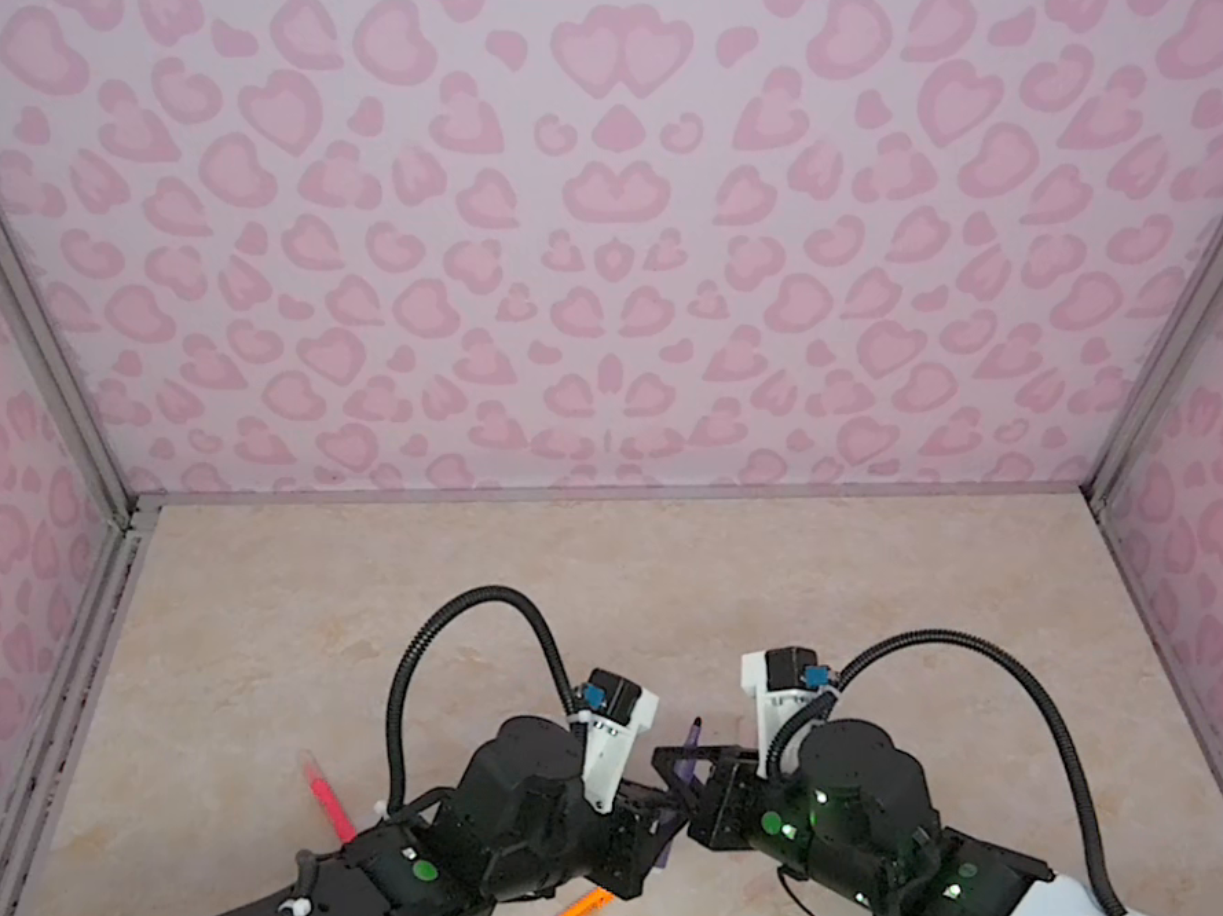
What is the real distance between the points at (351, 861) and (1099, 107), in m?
0.902
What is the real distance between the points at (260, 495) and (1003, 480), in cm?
91.0
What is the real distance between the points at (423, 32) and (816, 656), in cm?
62.0
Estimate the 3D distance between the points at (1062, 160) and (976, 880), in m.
0.704
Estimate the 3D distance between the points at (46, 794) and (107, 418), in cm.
43.1
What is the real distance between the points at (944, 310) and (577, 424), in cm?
41.0
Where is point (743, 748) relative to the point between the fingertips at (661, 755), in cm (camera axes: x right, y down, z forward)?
5.0, -1.7, -7.5
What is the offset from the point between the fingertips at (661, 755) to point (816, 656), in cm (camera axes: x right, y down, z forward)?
10.4, -8.1, -6.4
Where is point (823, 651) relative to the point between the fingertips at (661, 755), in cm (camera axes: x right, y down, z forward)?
10.8, -8.5, -6.8
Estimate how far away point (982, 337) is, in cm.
110.9
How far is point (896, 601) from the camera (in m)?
1.130
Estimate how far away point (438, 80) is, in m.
0.902
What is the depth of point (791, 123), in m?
0.937
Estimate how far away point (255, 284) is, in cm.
105.1
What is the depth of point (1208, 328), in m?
1.056
